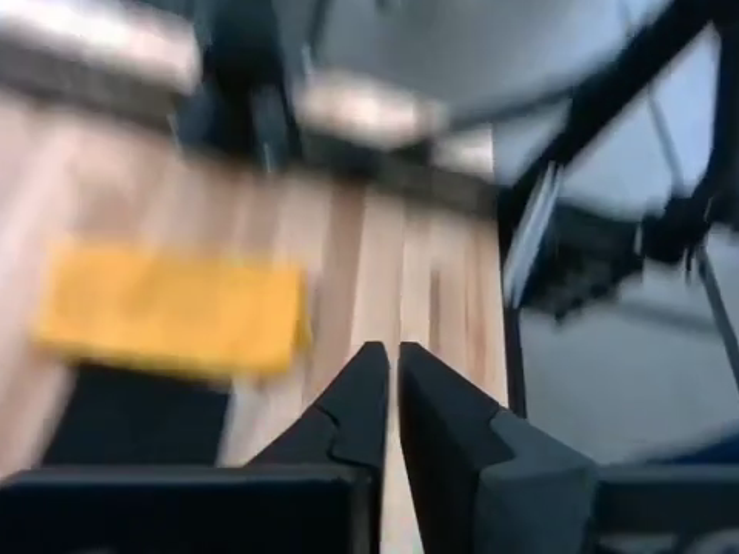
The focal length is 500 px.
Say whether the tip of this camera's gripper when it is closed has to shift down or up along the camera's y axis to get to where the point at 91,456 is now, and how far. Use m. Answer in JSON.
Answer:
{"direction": "down", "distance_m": 0.121}

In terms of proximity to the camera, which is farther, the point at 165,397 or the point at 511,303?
the point at 511,303

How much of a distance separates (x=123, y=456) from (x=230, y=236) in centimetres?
23.3

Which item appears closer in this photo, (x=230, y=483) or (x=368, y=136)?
(x=230, y=483)

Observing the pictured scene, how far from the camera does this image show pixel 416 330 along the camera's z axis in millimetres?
538

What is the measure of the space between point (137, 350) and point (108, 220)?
5.76 inches

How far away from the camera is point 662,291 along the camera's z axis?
1966 millimetres

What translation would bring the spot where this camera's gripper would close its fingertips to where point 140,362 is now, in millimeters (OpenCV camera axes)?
(-205, 54, 315)

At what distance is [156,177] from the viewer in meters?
0.526

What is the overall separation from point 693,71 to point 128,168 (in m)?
3.348

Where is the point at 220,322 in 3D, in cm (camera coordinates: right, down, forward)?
(-14.0, 4.3, 46.4)

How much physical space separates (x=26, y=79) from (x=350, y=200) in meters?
0.380

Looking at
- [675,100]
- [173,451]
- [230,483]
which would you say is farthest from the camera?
[675,100]

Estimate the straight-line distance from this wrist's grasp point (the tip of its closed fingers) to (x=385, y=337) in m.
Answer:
0.415

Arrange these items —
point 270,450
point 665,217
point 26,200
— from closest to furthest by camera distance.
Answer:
point 270,450 < point 26,200 < point 665,217

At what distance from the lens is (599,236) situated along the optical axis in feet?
2.227

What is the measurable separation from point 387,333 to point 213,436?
201 millimetres

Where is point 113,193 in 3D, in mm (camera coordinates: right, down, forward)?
(-264, -86, 502)

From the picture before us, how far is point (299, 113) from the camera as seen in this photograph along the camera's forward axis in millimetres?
591

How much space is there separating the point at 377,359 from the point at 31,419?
412 mm

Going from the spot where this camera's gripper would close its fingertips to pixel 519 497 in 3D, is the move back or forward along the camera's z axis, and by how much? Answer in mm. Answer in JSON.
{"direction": "back", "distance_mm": 61}

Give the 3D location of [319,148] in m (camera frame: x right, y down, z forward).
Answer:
(-0.060, -0.153, 0.593)

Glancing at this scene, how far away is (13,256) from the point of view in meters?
0.441

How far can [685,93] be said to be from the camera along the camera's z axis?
108.84 inches

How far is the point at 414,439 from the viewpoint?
0.087m

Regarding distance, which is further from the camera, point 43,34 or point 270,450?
point 43,34

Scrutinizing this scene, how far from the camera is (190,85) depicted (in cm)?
57.2
